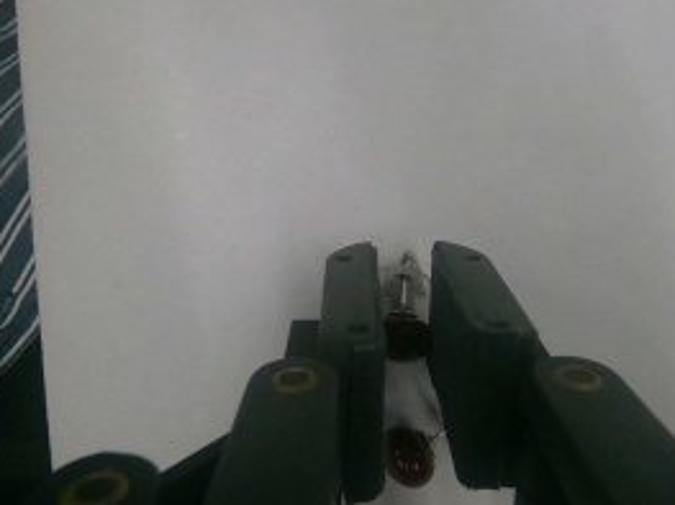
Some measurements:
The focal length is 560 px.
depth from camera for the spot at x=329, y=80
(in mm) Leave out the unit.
120
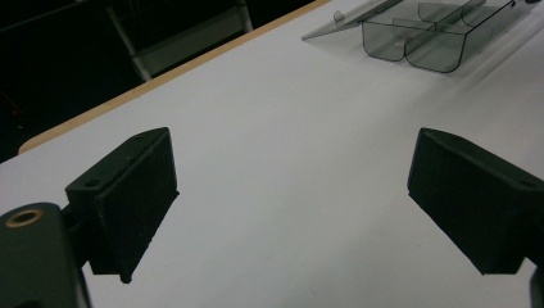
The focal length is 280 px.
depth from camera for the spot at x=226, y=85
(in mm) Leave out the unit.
406
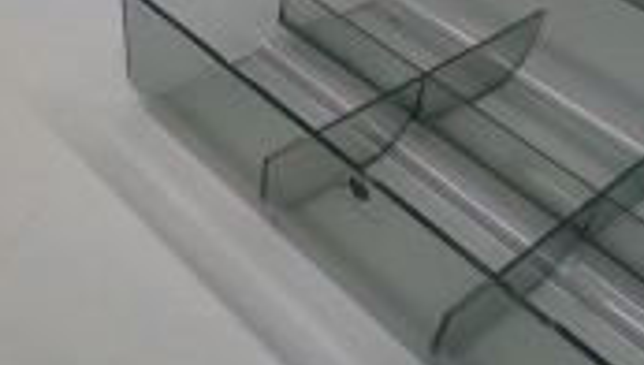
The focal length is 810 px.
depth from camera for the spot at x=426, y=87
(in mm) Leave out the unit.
246
